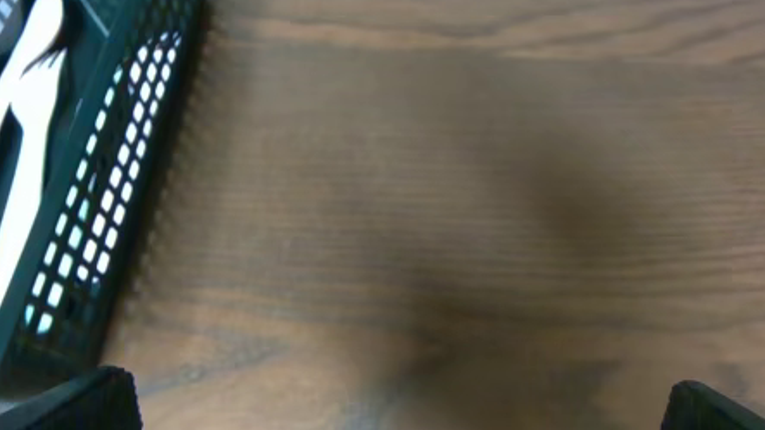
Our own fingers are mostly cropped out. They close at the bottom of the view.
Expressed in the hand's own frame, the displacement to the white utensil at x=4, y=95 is 222 mm to the left, 2 mm up and 239 mm forward.
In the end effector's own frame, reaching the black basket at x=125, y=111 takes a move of 126 mm to the left, 7 mm up and 181 mm forward.
